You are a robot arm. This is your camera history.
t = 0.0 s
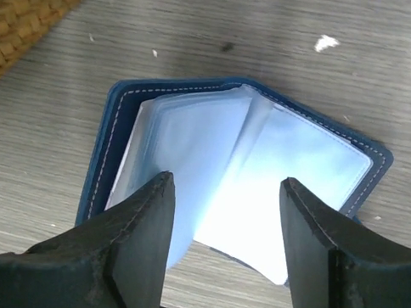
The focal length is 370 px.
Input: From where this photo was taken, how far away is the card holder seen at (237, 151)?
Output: 7.5 inches.
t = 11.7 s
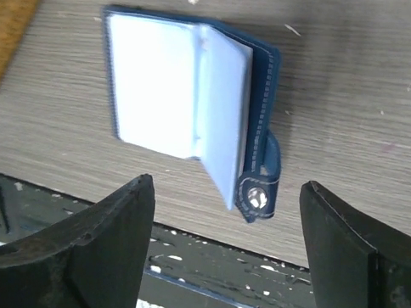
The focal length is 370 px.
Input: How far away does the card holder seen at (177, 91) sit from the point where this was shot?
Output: 9.8 inches.
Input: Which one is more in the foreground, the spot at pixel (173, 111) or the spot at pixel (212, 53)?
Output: The spot at pixel (212, 53).
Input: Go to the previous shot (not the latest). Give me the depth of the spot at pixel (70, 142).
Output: 8.7 inches.
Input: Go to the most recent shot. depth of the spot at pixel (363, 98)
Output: 8.1 inches.
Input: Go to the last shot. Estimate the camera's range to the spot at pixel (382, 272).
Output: 2.6 inches.
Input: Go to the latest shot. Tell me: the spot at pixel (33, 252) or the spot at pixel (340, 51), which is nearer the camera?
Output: The spot at pixel (33, 252).
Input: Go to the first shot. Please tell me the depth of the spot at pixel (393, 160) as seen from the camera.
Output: 6.9 inches.
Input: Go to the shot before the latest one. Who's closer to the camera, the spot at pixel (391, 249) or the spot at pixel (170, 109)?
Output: The spot at pixel (391, 249).
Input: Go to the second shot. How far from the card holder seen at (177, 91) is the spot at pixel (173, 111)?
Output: 0.6 inches.
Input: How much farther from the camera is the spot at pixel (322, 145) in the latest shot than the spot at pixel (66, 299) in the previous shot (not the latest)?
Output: 6.9 inches.
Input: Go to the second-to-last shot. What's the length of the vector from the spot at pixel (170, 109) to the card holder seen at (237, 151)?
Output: 2.7 inches.
